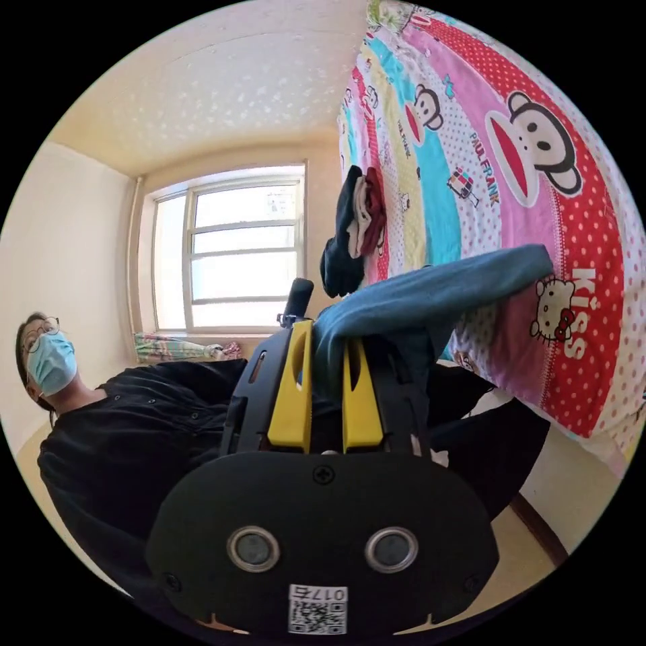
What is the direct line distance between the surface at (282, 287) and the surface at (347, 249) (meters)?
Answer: 1.104 m
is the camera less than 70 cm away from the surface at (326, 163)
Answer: No
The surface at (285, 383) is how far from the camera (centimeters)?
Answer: 7.7 cm
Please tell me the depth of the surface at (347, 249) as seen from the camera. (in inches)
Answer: 28.0 in
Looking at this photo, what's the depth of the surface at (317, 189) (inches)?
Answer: 52.3 in
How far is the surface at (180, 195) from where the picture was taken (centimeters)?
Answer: 136.1 cm
